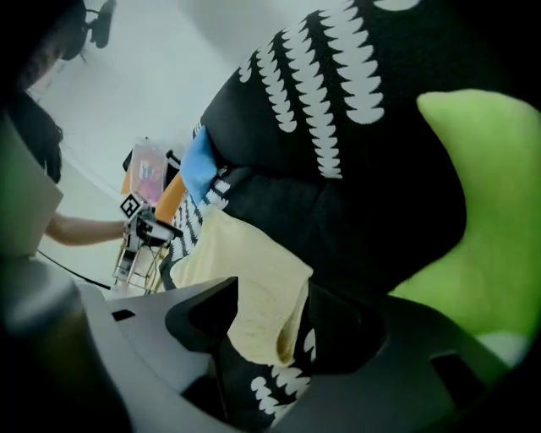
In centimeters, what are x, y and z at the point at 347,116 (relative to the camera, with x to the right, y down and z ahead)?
(9.8, -12.6, 12.3)

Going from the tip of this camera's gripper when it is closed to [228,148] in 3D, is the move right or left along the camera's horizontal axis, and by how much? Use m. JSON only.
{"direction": "left", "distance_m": 0.154}

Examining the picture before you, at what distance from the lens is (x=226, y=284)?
78 millimetres

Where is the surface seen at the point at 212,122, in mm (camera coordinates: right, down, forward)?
(-219, -351, 393)

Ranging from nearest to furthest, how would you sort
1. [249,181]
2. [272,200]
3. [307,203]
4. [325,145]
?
[325,145] → [307,203] → [272,200] → [249,181]

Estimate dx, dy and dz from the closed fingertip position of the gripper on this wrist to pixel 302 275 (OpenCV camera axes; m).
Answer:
(0.051, 0.032, 0.062)

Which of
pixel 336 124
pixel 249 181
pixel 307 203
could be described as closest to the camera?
pixel 336 124

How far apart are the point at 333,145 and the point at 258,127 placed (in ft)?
0.598

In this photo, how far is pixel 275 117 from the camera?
209 mm

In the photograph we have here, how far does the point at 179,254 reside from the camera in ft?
1.368

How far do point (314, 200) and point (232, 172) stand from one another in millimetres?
383

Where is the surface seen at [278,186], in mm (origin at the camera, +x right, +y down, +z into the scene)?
(19, -74, 321)

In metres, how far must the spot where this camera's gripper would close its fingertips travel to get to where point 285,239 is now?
0.130

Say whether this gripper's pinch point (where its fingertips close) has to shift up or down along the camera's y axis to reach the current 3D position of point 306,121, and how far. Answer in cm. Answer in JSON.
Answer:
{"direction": "up", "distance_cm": 20.3}

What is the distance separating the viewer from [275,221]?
0.882 feet

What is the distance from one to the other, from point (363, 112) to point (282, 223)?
8.72 inches

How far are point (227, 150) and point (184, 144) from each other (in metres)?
1.262

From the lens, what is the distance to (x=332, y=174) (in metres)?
0.218

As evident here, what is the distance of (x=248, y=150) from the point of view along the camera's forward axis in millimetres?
360

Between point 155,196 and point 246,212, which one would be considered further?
point 155,196

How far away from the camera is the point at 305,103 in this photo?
149 millimetres

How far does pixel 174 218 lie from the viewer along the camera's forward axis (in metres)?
0.763

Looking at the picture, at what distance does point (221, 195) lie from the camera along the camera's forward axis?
1.555ft

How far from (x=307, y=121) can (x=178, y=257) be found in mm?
549

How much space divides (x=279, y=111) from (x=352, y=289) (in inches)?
11.72

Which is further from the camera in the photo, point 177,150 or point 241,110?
point 177,150

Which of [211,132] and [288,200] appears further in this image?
[211,132]
